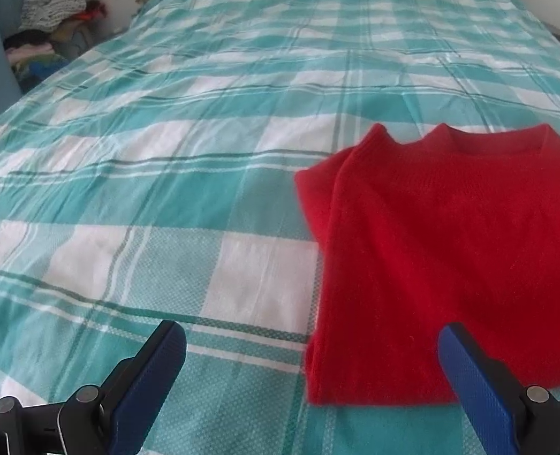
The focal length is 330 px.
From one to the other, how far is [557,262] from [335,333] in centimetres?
17.6

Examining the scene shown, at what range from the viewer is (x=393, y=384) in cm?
16.2

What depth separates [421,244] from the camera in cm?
21.7

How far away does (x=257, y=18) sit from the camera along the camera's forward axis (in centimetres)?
86.2

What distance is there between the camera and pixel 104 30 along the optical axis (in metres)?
1.646

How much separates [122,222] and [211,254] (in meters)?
0.106

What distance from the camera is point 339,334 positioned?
0.614 feet

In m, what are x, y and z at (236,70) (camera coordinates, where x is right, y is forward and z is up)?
(-0.080, 0.525, 0.271)

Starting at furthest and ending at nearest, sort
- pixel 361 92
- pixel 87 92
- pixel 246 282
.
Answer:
pixel 87 92
pixel 361 92
pixel 246 282

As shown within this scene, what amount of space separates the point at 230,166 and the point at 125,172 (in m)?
0.131

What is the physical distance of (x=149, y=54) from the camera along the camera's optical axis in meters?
0.742

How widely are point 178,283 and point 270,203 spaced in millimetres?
99

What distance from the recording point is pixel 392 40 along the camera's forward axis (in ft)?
2.030

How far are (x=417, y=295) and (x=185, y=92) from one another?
445 mm

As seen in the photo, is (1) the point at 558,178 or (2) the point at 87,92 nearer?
(1) the point at 558,178

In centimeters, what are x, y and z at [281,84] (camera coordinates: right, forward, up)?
(-0.1, 44.0, 20.2)

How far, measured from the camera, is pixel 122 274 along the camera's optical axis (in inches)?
9.80

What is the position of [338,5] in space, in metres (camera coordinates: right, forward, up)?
(0.176, 0.901, 0.736)

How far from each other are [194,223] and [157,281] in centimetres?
5.9

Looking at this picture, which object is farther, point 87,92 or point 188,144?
point 87,92

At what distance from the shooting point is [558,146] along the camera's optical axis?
252 mm

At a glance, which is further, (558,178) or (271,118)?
(271,118)

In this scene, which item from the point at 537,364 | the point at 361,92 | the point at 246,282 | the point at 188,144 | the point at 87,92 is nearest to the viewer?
the point at 537,364
